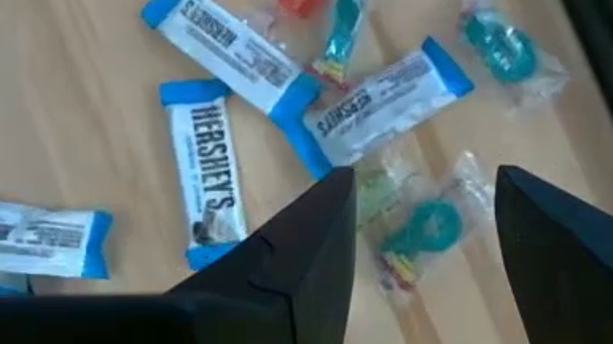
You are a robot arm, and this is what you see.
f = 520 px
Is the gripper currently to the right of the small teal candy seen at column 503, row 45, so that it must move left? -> No
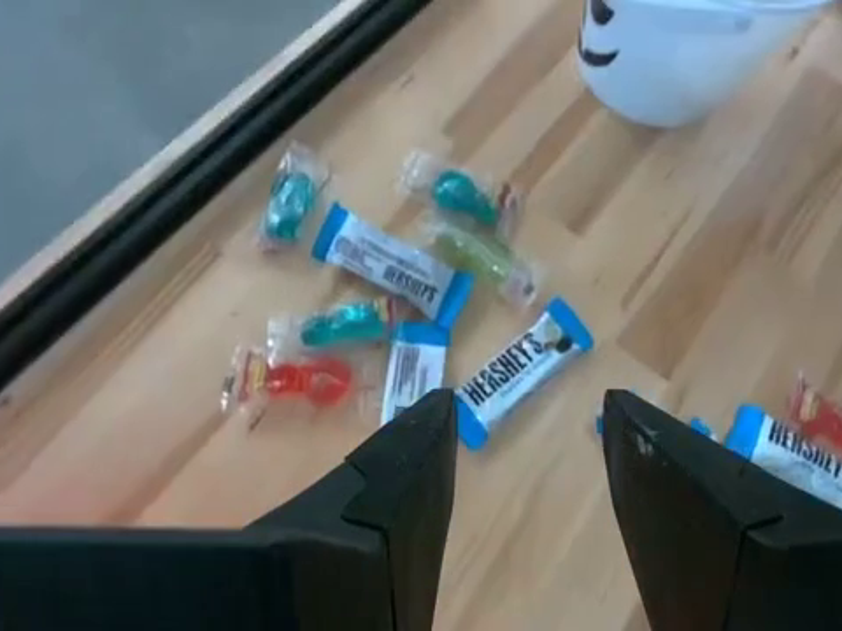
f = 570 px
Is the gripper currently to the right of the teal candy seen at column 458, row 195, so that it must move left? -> Yes
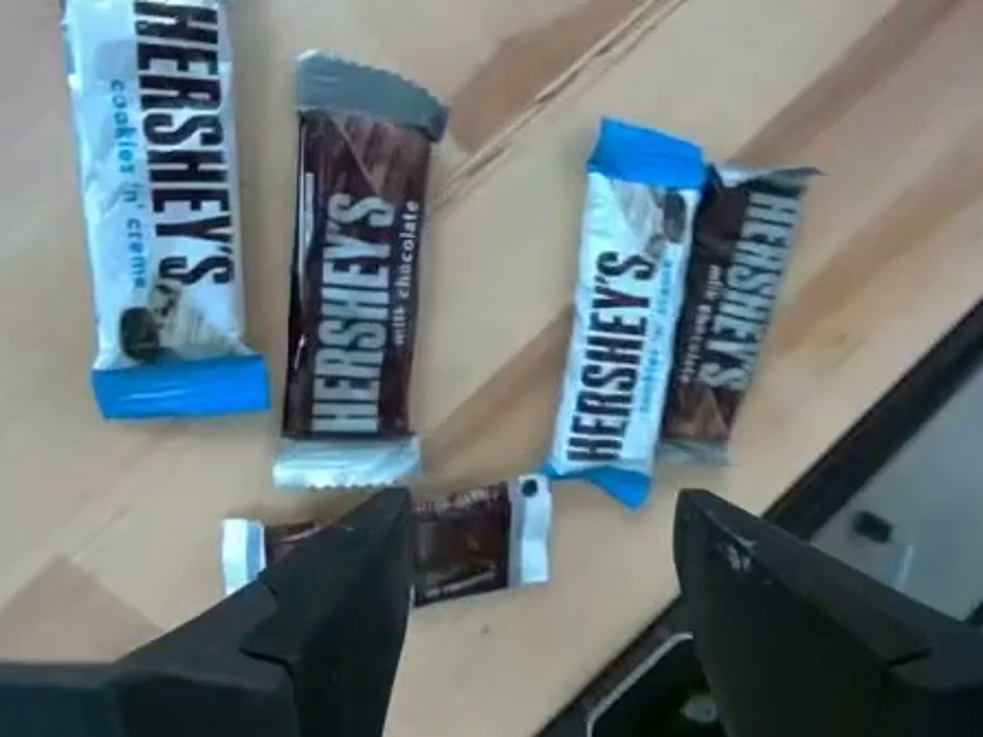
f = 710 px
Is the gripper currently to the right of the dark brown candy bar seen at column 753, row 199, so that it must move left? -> No
